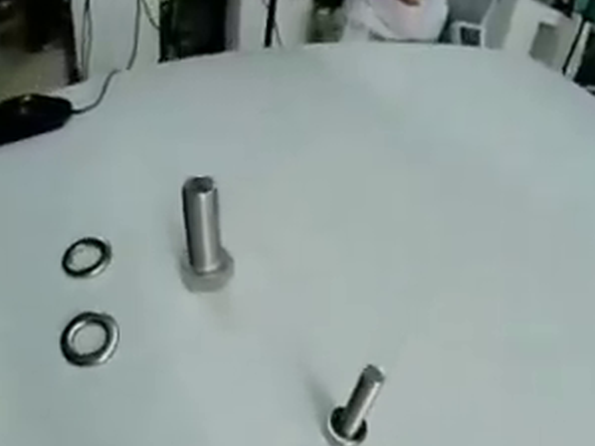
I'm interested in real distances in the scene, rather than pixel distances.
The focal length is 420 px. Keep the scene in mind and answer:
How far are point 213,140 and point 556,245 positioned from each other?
0.316m

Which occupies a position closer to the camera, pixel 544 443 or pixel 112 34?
pixel 544 443

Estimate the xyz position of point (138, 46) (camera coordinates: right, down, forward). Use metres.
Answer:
(-0.753, -0.872, 1.806)

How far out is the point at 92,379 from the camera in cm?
19.1

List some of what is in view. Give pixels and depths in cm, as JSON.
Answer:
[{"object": "thicker stud", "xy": [203, 233], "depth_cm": 22.3}, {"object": "white table", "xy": [538, 275], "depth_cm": 28.3}, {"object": "slim threaded stud", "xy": [357, 405], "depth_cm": 15.7}, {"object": "black mouse", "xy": [26, 120], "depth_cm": 36.2}]

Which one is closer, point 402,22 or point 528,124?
point 528,124

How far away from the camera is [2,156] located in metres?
0.345

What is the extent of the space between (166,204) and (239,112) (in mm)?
158

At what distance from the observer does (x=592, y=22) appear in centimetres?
264.3

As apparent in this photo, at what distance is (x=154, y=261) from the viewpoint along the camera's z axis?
257 millimetres

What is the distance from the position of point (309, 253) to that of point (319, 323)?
0.180ft

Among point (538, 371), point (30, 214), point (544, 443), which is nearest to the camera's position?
point (544, 443)

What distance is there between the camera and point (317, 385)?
20.3cm

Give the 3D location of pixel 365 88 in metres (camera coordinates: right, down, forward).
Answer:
(0.082, -0.168, 0.500)

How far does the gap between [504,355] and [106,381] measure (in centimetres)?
23.0

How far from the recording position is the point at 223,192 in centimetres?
31.7

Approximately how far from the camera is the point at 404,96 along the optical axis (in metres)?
0.499

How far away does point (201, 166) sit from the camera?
340 mm
